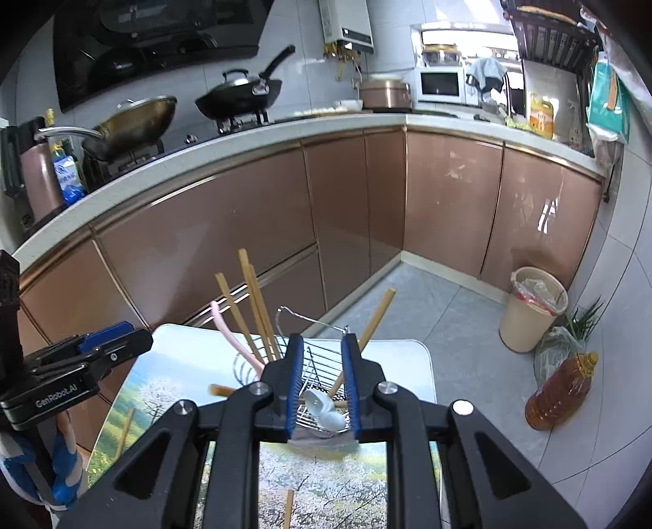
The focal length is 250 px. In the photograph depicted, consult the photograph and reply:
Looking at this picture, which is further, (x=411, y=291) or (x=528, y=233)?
(x=411, y=291)

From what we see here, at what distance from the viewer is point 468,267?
106.7 centimetres

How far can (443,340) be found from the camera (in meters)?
0.923

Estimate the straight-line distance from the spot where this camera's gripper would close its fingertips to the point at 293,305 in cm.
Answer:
73.0

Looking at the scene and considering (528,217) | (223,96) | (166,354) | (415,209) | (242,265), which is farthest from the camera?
(415,209)

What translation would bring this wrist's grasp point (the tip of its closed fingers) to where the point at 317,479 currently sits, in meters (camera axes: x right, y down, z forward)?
(-0.009, 0.237, 0.120)

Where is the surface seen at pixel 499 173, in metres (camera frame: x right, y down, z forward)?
(0.690, -0.395, 0.736)

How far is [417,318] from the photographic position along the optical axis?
1.040 m

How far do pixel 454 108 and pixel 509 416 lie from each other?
1.570 metres

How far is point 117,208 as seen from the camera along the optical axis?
0.357 meters

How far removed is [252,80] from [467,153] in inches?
32.93

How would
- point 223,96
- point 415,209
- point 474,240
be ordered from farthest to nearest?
point 415,209, point 474,240, point 223,96

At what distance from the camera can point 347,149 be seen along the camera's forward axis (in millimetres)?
752

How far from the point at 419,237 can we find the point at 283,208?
0.811 meters

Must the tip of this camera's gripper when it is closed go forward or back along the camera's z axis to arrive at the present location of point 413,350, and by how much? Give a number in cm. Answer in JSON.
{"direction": "forward", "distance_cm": 27.4}

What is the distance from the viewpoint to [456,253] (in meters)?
1.082

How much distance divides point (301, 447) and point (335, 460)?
0.053 meters

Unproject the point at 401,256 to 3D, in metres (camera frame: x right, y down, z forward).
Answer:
(0.437, -0.102, 1.349)

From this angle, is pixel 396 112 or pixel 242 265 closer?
pixel 242 265

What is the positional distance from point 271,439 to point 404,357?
37.5 cm

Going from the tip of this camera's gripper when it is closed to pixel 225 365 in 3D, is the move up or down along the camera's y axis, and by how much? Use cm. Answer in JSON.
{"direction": "down", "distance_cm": 13.2}

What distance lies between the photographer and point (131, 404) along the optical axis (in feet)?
1.096

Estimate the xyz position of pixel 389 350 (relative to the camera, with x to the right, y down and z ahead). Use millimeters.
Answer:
(117, 133, 412)

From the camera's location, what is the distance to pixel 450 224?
103.4cm

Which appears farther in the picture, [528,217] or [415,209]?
[415,209]

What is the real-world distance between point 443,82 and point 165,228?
1582mm

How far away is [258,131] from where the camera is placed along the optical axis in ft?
1.677
